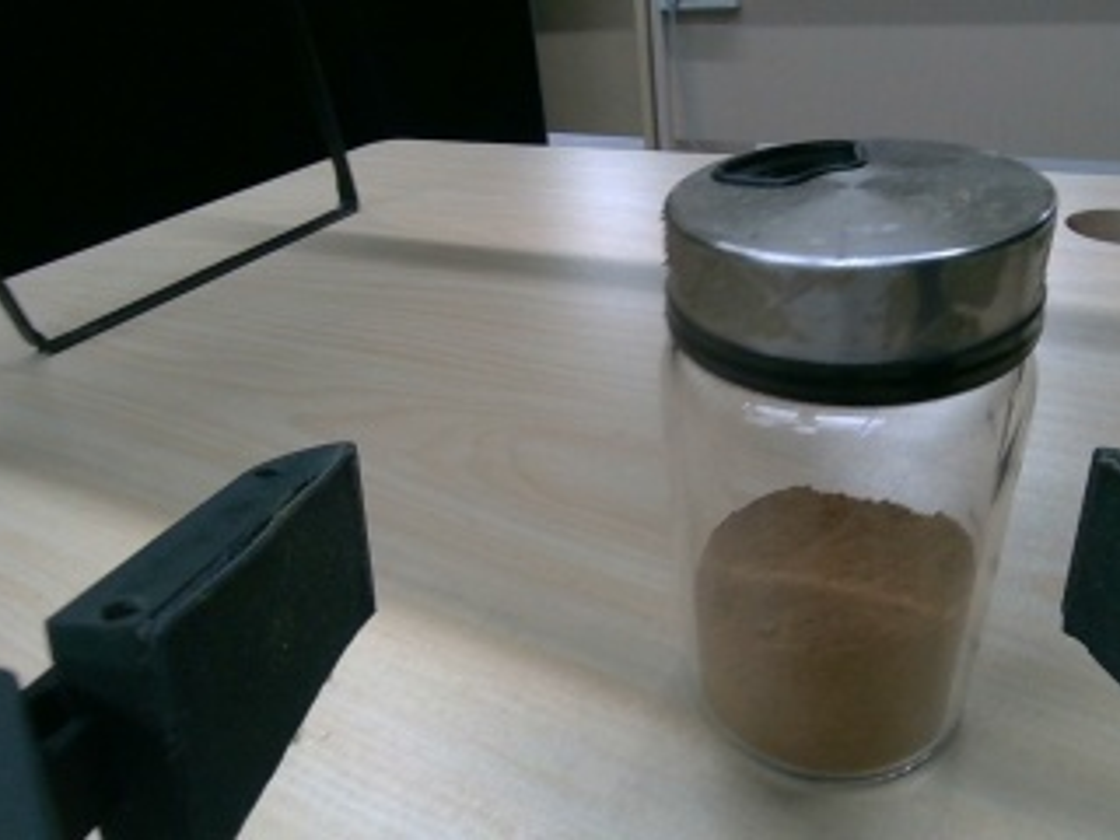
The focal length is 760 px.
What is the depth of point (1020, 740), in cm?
15.1
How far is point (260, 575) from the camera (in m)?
0.063
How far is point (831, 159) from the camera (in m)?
0.121
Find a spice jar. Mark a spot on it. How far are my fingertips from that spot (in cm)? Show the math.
Where the fingertips would meet: pixel (703, 464), depth ≈ 11.2 cm
Spice jar: pixel (859, 253), depth ≈ 9.1 cm
Ahead = object depth - fingertip depth = 9.1 - 11.2 = -2.1 cm
Right of the fingertips ≈ 1.7 cm
Down from the fingertips ≈ -2.6 cm
Distance = sqrt(ahead^2 + right^2 + down^2) = sqrt((-2.1)^2 + 1.7^2 + (-2.6)^2) = 3.7 cm
